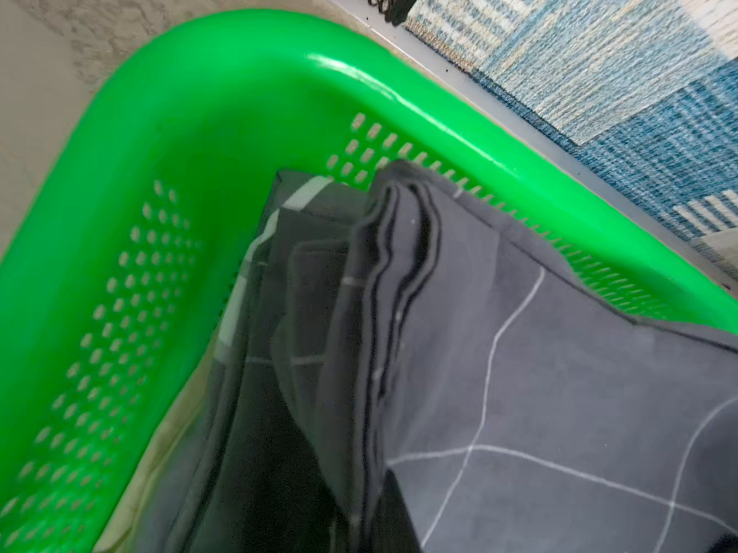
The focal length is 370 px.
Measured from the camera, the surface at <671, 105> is 29 centimeters away.
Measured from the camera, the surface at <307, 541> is 7 centimeters away.
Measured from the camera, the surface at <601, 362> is 13 centimeters away.
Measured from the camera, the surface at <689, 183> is 35 centimeters away.
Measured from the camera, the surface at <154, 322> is 14 centimeters away.
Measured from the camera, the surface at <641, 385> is 13 centimeters away.
